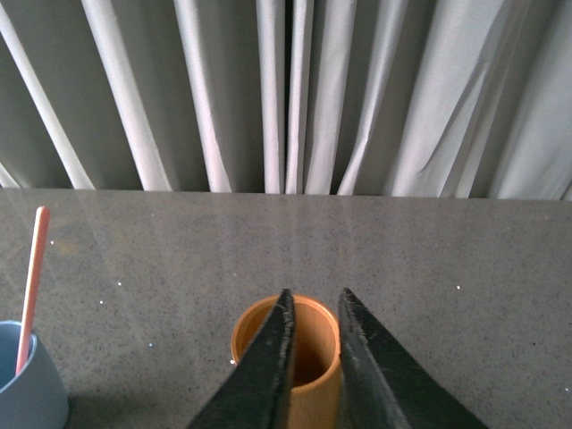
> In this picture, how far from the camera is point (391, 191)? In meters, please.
0.641 meters
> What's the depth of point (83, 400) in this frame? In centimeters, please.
34.5 centimeters
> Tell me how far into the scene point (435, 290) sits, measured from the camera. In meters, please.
0.451 meters
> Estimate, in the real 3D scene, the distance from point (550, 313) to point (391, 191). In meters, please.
0.301 meters
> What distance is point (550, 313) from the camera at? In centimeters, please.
41.8 centimeters
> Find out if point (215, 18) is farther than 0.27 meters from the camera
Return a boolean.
True
